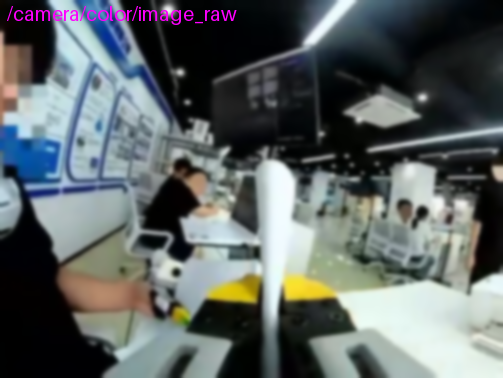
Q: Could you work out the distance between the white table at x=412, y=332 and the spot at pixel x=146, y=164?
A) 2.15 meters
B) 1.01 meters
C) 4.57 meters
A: C)
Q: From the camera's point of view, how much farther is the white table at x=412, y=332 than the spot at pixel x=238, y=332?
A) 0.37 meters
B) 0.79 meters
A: A)
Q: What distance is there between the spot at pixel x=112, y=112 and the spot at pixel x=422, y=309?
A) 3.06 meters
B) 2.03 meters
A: A)
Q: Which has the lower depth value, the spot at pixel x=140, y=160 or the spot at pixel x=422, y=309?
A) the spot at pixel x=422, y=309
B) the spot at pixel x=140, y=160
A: A)
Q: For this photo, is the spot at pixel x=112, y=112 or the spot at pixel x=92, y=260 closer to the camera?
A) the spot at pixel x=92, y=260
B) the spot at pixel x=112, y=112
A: A)
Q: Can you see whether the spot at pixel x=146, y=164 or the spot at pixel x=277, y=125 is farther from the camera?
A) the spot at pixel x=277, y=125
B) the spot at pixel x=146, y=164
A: B)
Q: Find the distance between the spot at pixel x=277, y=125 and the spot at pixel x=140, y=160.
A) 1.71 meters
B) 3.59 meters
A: B)
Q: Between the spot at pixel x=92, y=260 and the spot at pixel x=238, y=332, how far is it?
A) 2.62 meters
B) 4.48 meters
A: A)
